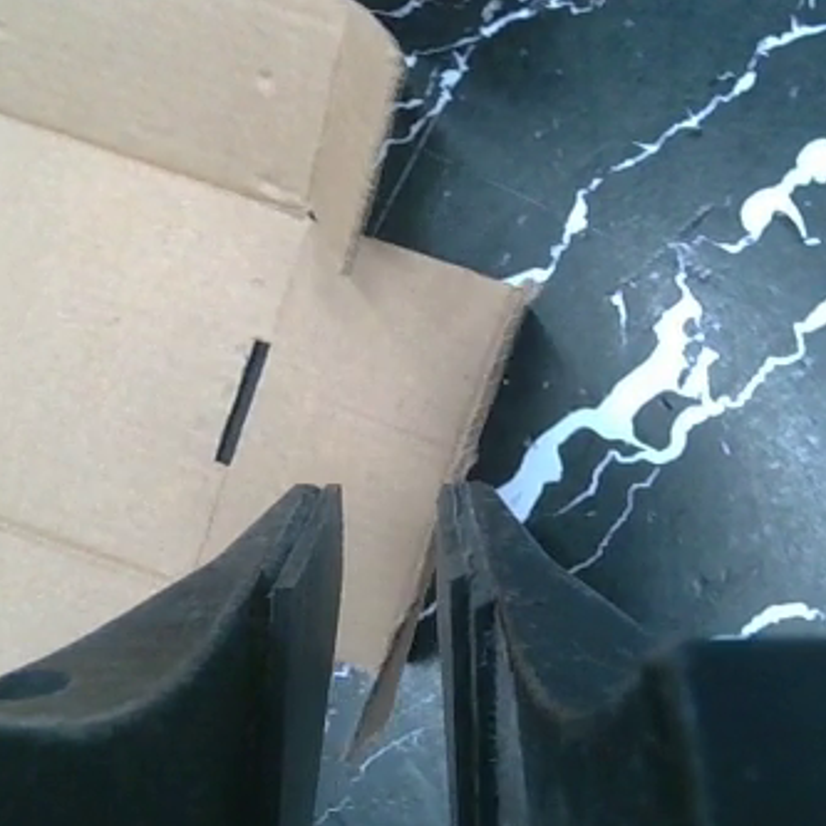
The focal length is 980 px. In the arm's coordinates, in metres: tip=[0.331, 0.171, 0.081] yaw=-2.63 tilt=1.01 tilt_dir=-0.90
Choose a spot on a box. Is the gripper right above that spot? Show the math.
Box: at (18, 80)
Going straight down, the gripper lands at: (465, 503)
Offset right in the picture ≈ -0.100 m
Offset up in the picture ≈ 0.096 m
Picture right, in the arm's axes = (cos(yaw), sin(yaw)) = (cos(-2.63), sin(-2.63)) = (-0.872, -0.490)
Picture up, in the arm's axes = (-sin(yaw), cos(yaw)) = (0.490, -0.872)
Move = offset right × picture right + offset up × picture up = -0.100 × (-0.872, -0.490) + 0.096 × (0.490, -0.872) = (0.134, -0.035) m
Target = tip + move = (0.331, 0.171) + (0.134, -0.035) = (0.465, 0.136) m
Distance to move = √(0.134² + (-0.035)²) = 0.138 m
Lined up (within 0.02 m)? 0.138 ≥ 0.02, so no
